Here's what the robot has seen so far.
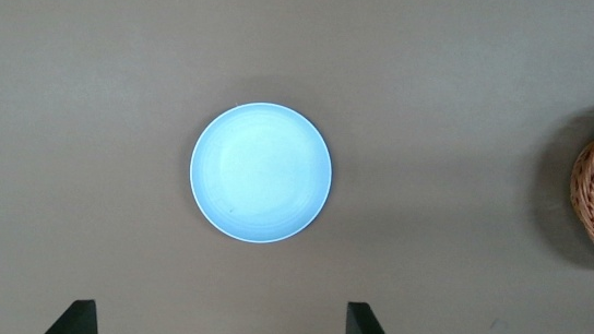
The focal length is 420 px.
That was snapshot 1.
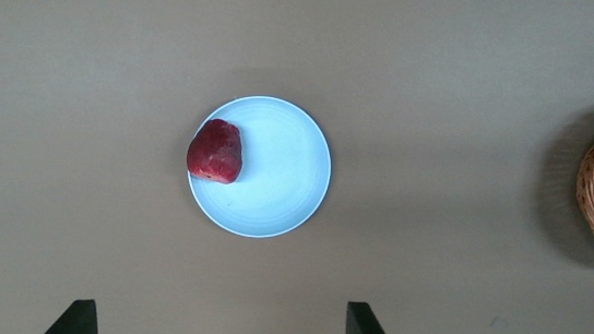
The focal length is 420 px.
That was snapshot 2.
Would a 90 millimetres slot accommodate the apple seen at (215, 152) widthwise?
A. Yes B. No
A
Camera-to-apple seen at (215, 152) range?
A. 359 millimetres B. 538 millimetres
B
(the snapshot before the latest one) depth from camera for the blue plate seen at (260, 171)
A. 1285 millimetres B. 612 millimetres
B
